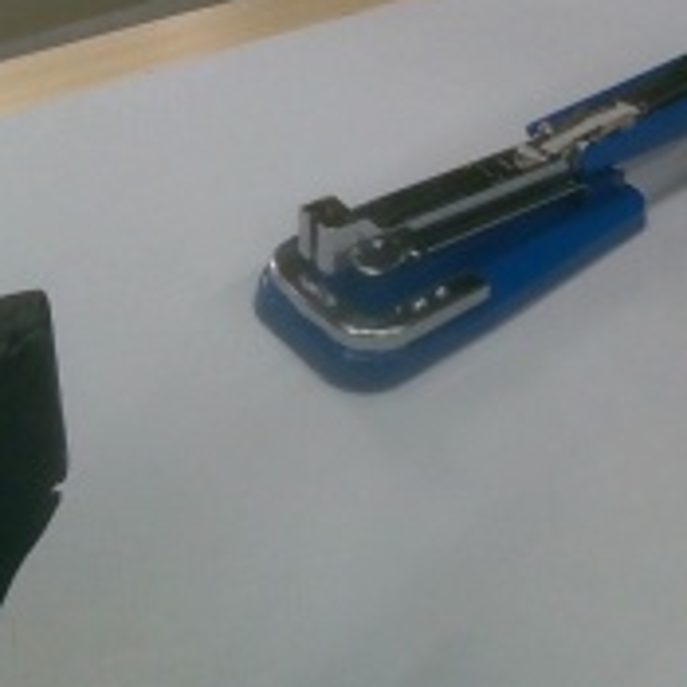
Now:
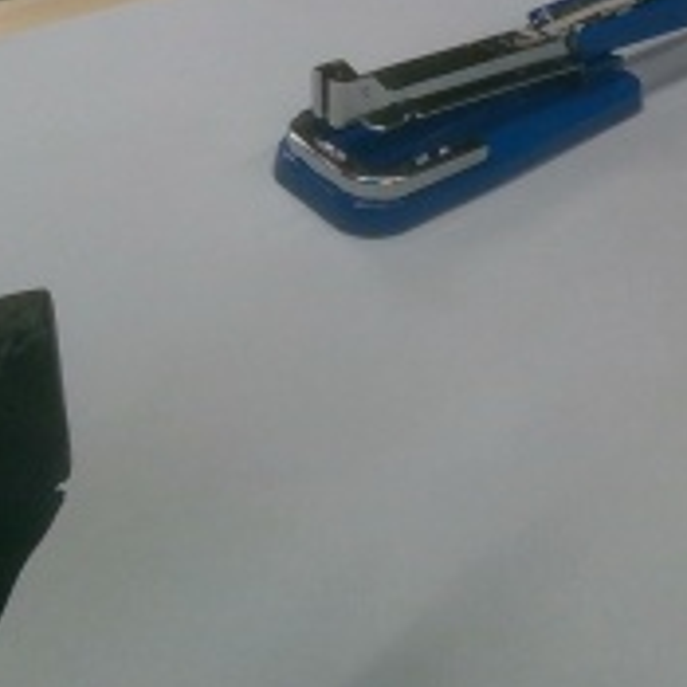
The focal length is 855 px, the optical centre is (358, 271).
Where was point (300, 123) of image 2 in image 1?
[285, 256]
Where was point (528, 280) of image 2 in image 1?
[538, 446]
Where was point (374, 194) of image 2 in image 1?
[369, 346]
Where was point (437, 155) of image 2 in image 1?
[435, 298]
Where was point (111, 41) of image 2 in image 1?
[77, 136]
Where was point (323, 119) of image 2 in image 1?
[312, 261]
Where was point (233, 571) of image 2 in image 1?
out of view
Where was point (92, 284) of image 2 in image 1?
hidden
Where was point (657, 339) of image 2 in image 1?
[683, 524]
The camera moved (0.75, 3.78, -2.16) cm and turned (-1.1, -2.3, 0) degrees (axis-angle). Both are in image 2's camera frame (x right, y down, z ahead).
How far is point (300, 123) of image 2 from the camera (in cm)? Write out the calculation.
Same point in image 1: (285, 256)
Lens distortion: small
Without the rotation = (285, 256) rotated by (1.1, 2.3, 0) degrees = (319, 240)
Disparity in y = 240 − 123 = 117 px
Pixels from centre = 240 − 271 = -31 px
Depth = (focal length × move down − pixels from centre × move ahead) / disparity = (855 × 3.78 − (-31) × (-2.16)) / 117 = (3231.9 − 66.96) / 117 = 3164.94 / 117 = 27.1 cm
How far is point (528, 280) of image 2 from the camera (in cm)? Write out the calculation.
Same point in image 1: (538, 446)
Lens distortion: small
Without the rotation = (538, 446) rotated by (1.1, 2.3, 0) degrees = (573, 431)
Disparity in y = 431 − 280 = 151 px
Pixels from centre = 431 − 271 = 160 px
Depth = (focal length × move down − pixels from centre × move ahead) / disparity = (855 × 3.78 − 160 × (-2.16)) / 151 = (3231.9 − (-345.6)) / 151 = 3577.5 / 151 = 23.7 cm
